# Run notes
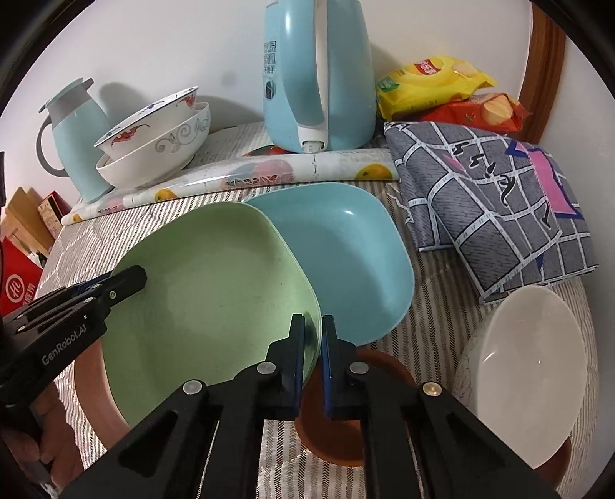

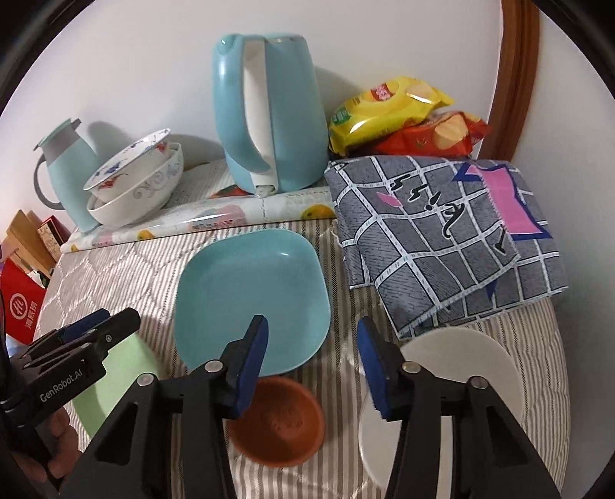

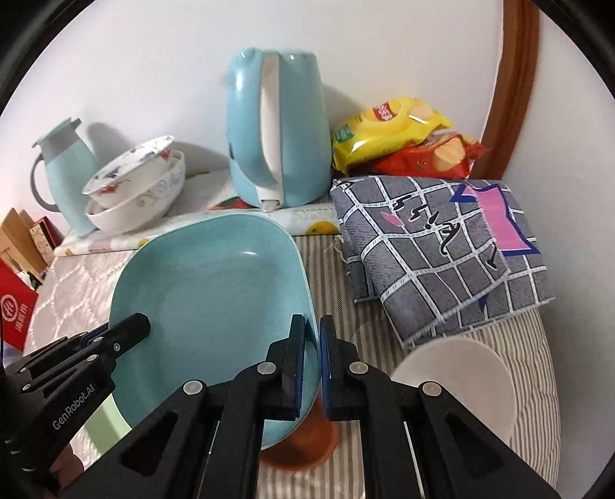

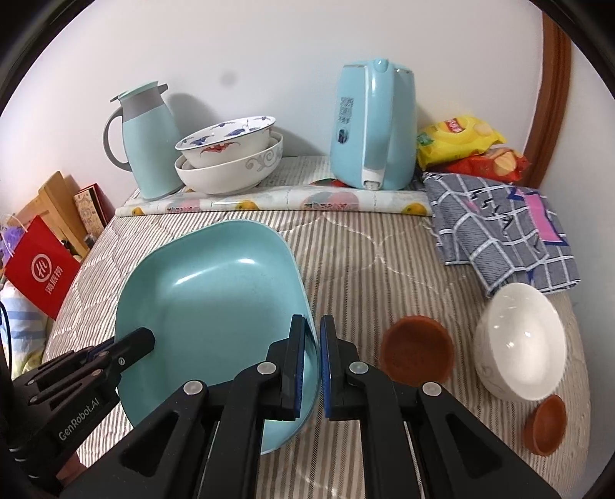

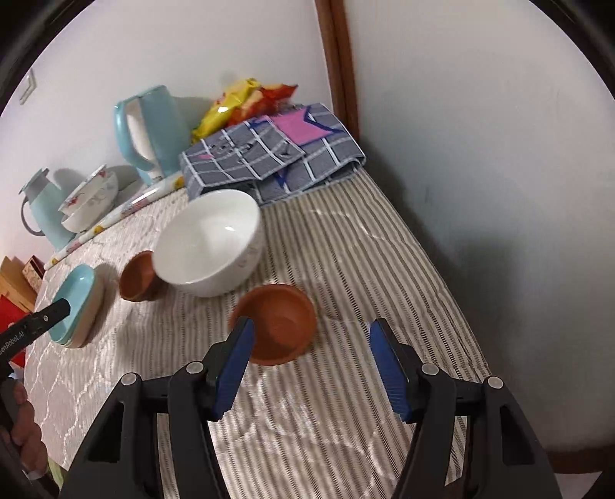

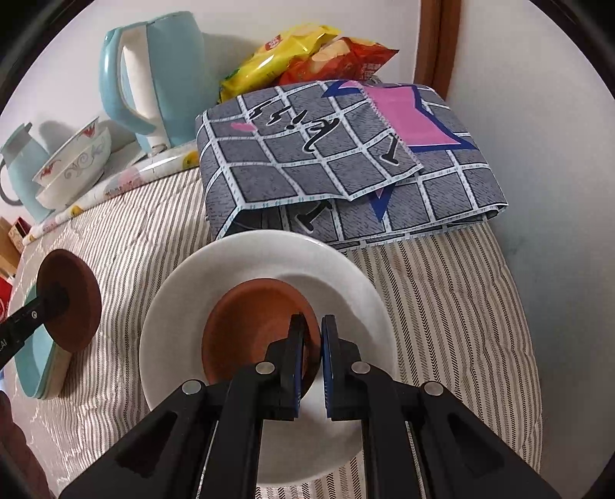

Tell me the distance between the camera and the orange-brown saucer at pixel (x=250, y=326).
12 cm.
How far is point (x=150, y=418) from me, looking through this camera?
5 cm.
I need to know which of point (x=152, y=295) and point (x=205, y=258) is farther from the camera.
Point (x=152, y=295).
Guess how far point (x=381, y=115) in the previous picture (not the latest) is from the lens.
41 cm.
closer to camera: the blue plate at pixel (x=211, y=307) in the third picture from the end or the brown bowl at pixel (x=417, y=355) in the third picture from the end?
The blue plate.
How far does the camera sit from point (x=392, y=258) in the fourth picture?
28 cm.
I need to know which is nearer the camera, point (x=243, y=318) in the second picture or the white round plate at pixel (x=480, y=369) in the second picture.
The white round plate at pixel (x=480, y=369) in the second picture.
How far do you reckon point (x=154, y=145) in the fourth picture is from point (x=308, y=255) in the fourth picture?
36 cm.
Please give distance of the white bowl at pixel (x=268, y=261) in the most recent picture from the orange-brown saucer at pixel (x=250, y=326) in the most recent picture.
4 cm.
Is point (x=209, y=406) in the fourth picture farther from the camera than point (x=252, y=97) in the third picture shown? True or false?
False.
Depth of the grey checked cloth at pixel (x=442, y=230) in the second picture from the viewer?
20 cm.
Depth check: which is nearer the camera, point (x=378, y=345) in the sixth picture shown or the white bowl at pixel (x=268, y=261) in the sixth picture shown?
Point (x=378, y=345) in the sixth picture shown.
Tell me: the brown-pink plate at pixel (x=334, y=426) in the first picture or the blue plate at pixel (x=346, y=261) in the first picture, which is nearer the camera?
The brown-pink plate.
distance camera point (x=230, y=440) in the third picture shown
4 cm.
